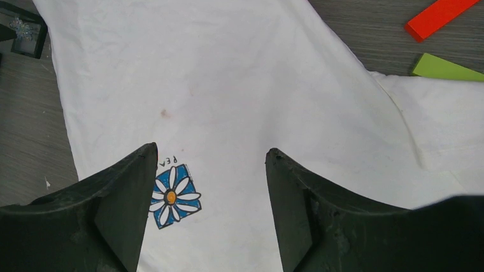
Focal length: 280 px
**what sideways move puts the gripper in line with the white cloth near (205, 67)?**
Around 1.2 centimetres left.

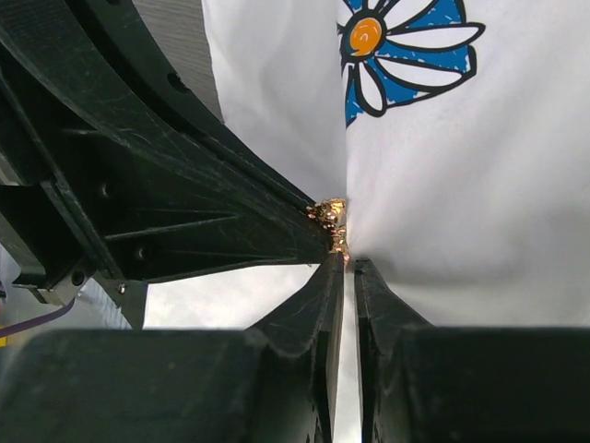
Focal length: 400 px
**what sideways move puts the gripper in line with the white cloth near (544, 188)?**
Around 6.6 centimetres right.

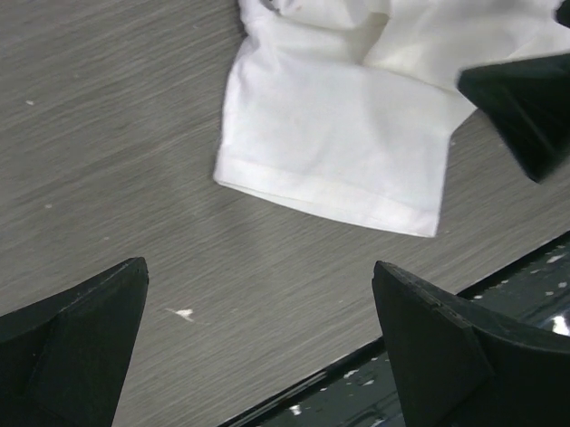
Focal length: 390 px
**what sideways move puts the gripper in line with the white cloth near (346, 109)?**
Around 6.9 centimetres right.

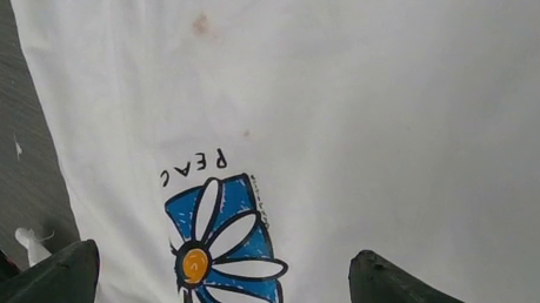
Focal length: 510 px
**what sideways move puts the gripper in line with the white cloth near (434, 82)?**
Around 7.7 centimetres right.

